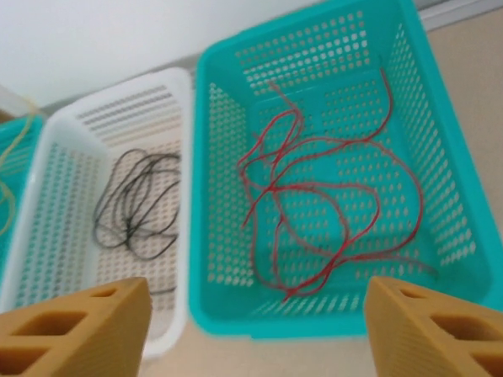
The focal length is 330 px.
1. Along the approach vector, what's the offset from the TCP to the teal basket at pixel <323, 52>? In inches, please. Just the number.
15.5
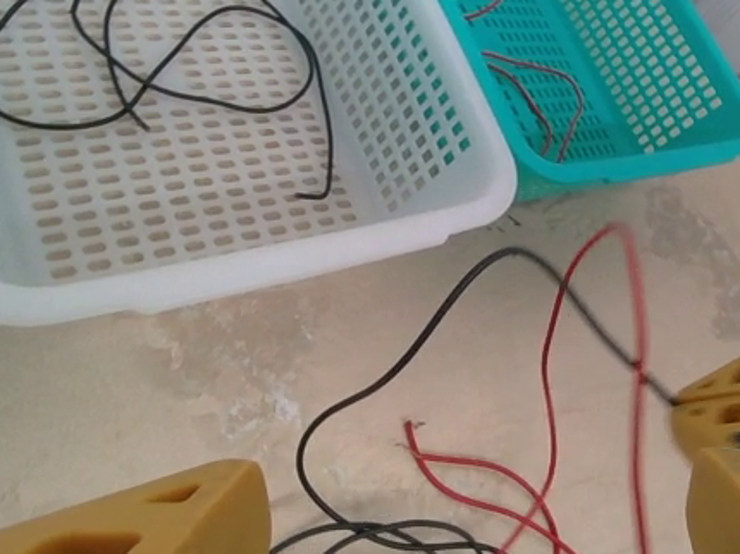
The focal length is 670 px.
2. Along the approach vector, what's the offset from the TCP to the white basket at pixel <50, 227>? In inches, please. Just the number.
9.0
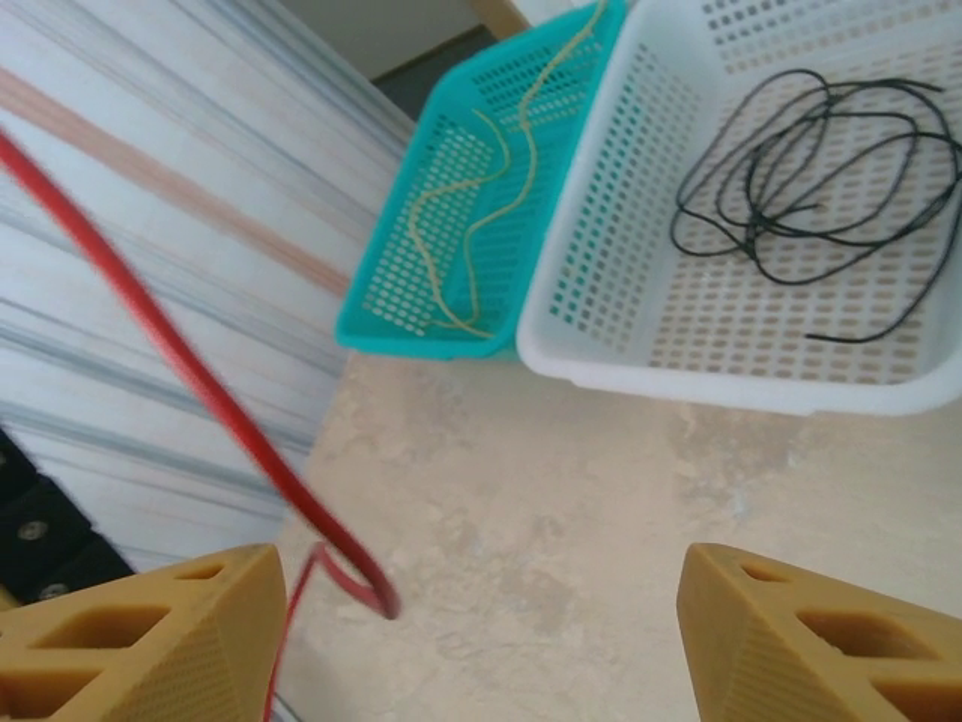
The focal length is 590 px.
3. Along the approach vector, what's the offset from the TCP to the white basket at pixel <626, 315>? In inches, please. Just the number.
14.3
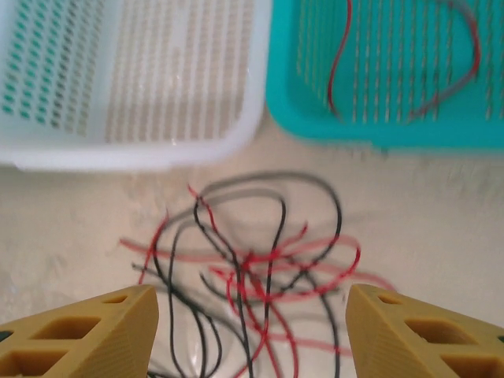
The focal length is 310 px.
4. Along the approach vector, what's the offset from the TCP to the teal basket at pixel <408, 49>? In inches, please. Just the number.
8.7
